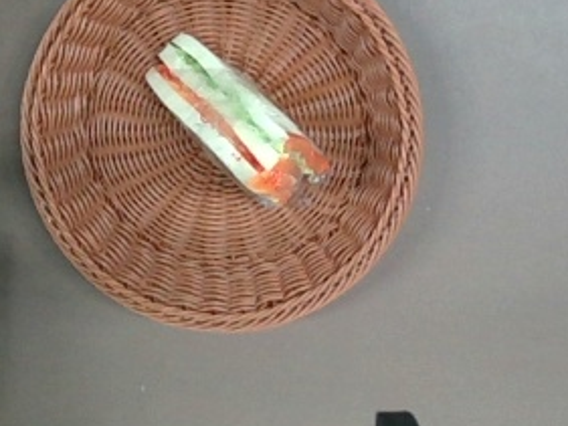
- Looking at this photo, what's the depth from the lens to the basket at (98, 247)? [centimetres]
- 60.3 centimetres or so.
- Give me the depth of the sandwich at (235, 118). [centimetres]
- Looks like 51.5 centimetres.
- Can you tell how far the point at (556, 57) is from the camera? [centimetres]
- 60.6 centimetres.
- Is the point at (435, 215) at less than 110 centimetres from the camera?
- Yes
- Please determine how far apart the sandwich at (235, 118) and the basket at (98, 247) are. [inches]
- 6.6 inches or so.
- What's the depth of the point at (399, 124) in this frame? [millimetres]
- About 566 millimetres.
